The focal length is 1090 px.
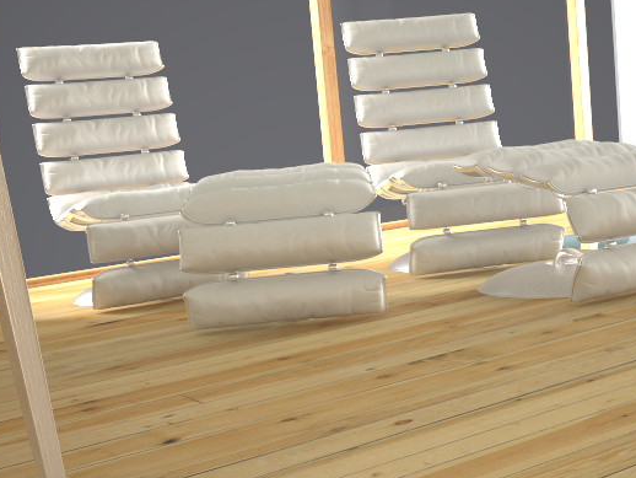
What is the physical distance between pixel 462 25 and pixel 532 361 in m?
2.42

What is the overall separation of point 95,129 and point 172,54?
0.88 meters

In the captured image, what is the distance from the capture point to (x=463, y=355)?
2.47m

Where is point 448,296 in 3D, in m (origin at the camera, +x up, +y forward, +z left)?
(-0.18, 3.33, -0.40)

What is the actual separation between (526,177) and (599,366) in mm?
921

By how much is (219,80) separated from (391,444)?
352 centimetres

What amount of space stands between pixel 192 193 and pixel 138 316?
502mm

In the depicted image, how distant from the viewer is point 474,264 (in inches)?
149

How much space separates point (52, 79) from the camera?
4.32 meters

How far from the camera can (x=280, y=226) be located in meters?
3.03

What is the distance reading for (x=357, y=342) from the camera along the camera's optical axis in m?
2.75

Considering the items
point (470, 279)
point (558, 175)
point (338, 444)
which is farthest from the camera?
point (470, 279)

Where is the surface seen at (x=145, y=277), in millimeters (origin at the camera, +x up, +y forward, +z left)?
(-129, 3684, 582)

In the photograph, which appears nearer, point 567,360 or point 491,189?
point 567,360

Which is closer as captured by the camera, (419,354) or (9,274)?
(9,274)

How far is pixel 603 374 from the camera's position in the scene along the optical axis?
2177 mm

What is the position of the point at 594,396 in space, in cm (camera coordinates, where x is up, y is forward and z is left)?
(-29, 201, -52)

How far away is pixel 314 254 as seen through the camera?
302 cm

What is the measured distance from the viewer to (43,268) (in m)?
4.66

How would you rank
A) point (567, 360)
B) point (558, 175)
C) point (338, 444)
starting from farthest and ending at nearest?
point (558, 175) > point (567, 360) > point (338, 444)

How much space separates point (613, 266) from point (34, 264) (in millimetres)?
2626

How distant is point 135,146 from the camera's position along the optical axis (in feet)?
14.2

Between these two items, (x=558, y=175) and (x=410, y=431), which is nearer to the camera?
(x=410, y=431)
